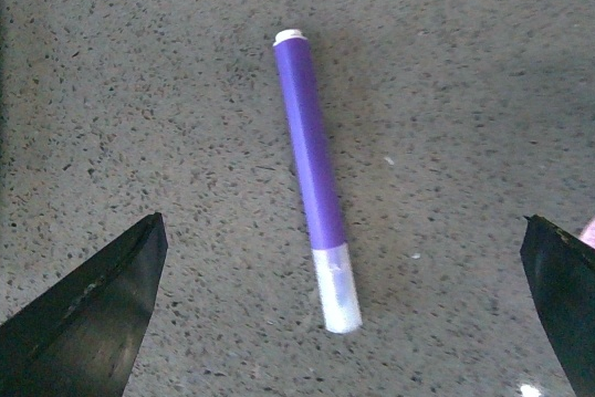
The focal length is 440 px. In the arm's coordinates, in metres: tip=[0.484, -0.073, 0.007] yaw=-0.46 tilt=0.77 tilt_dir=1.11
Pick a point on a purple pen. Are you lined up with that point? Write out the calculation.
Purple pen: at (314, 169)
Going straight down, the gripper lands at: (315, 240)
Offset right in the image ≈ -0.001 m
Offset up in the image ≈ 0.029 m
Image right, in the arm's axes = (cos(yaw), sin(yaw)) = (cos(-0.46), sin(-0.46)) = (0.896, -0.444)
Image up, in the arm's axes = (-sin(yaw), cos(yaw)) = (0.444, 0.896)
Move = offset right × image right + offset up × image up = -0.001 × (0.896, -0.444) + 0.029 × (0.444, 0.896) = (0.012, 0.026) m
Target = tip + move = (0.484, -0.073) + (0.012, 0.026) = (0.496, -0.047) m
Length of the move = √(0.012² + 0.026²) = 0.029 m
Lined up (within 0.02 m)? 0.029 ≥ 0.02, so no
